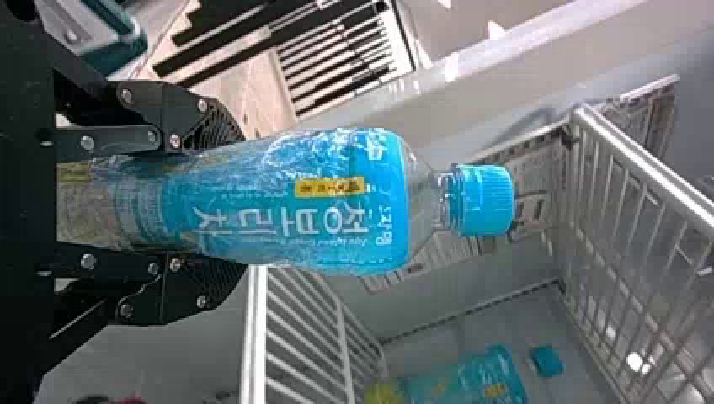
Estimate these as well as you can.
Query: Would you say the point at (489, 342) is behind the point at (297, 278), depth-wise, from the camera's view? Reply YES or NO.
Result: YES
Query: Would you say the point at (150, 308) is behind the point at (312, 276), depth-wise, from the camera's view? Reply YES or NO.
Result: NO
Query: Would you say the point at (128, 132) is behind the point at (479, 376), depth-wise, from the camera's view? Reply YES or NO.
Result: NO
